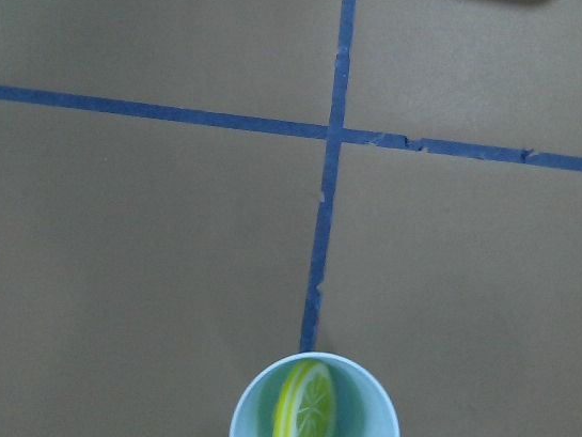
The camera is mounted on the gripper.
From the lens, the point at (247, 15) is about 13.6 inches away.
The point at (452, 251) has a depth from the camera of 12.5 inches.
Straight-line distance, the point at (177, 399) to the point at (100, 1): 10.8 inches.
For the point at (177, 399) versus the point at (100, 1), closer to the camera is the point at (177, 399).
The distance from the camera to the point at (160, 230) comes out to 12.6 inches.
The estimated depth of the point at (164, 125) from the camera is 13.1 inches.
